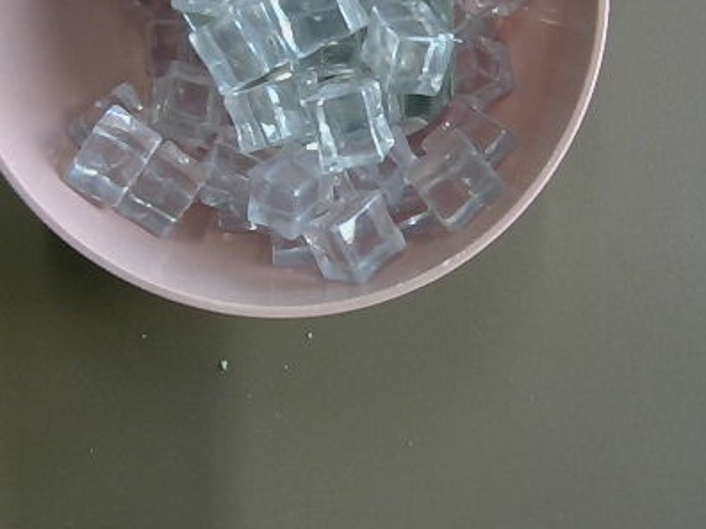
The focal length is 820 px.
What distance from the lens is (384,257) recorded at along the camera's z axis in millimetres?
274

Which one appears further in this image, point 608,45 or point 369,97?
point 608,45

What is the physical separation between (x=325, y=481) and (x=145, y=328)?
0.10m

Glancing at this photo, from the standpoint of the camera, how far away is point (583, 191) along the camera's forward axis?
34.9 centimetres

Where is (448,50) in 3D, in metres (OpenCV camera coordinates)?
(0.030, -0.067, 0.253)

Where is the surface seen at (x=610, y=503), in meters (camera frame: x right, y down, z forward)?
(0.111, 0.102, 0.357)

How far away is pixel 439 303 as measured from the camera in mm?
351

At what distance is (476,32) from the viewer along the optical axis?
298 mm

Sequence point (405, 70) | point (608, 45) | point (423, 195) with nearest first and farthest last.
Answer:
point (405, 70) < point (423, 195) < point (608, 45)

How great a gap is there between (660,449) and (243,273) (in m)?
0.20

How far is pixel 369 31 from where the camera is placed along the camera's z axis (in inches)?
10.05

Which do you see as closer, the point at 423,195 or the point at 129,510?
the point at 423,195

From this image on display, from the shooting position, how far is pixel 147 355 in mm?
350

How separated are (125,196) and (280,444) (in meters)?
0.13

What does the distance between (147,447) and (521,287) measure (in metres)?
0.17

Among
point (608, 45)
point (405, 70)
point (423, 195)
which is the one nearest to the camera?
point (405, 70)

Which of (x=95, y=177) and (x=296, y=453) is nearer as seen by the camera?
(x=95, y=177)

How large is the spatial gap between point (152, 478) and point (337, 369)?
0.295 ft

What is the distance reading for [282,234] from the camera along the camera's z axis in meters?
0.28

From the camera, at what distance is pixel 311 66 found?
0.26m

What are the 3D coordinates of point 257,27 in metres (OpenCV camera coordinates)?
(-0.030, -0.074, 0.254)

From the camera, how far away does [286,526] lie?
35.6cm

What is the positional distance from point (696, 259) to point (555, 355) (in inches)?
2.90
